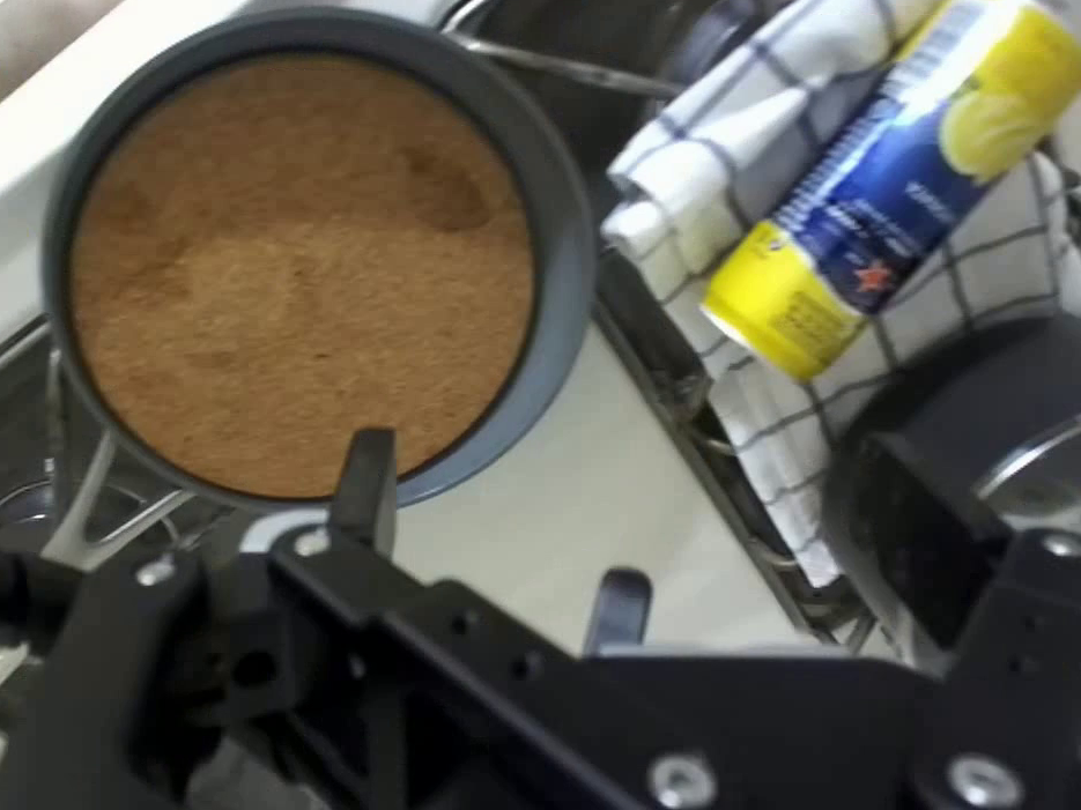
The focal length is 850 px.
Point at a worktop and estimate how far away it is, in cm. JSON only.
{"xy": [564, 533], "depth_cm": 47.0}
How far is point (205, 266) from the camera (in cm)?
32.6
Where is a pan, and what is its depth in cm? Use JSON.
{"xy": [567, 279], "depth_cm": 35.6}
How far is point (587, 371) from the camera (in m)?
0.422
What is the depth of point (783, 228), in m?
0.318
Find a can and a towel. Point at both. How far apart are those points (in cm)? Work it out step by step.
Can: pixel (900, 185), depth: about 30.4 cm
Towel: pixel (991, 279), depth: about 39.7 cm
Difference across the image: about 9.1 cm
Depth difference = 39.7 - 30.4 = 9.3 cm
Total distance = sqrt(difference across the image^2 + depth difference^2) = sqrt(9.1^2 + 9.3^2) = 13.0 cm
